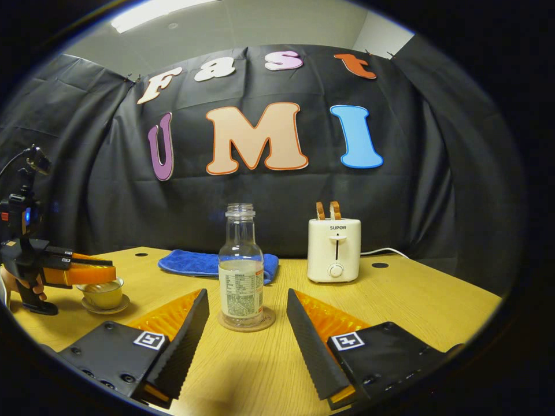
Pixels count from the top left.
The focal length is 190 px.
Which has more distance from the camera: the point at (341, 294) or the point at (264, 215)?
the point at (264, 215)
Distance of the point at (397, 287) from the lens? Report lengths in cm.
about 32.9 centimetres
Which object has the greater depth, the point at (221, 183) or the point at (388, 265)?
the point at (221, 183)
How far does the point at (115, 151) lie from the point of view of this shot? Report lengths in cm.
about 76.4 centimetres
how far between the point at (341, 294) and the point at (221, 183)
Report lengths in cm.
about 59.7 centimetres
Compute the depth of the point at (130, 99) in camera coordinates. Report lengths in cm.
about 79.8 centimetres
